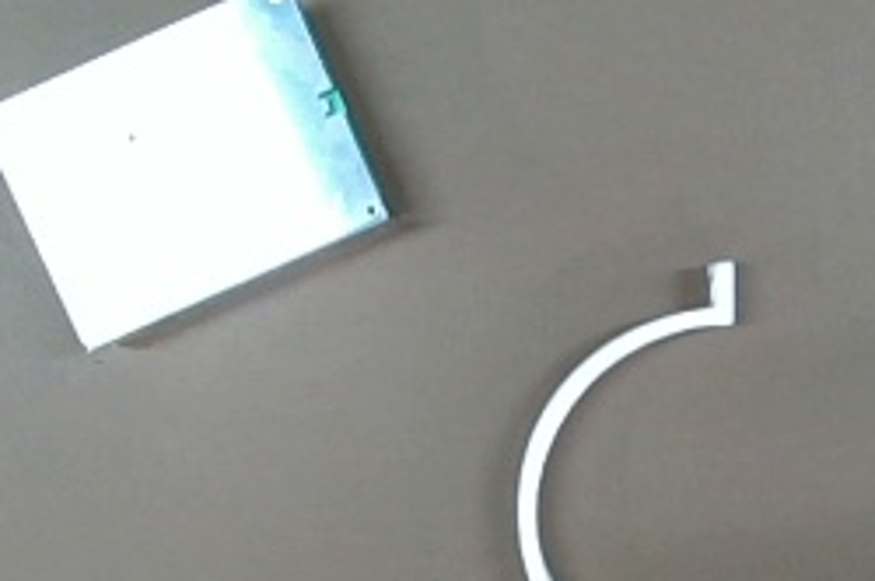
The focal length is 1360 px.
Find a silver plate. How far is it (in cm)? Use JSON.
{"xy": [194, 159], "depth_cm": 51.8}
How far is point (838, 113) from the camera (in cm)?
55.0
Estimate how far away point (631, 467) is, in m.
0.57
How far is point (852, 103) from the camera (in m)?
0.55
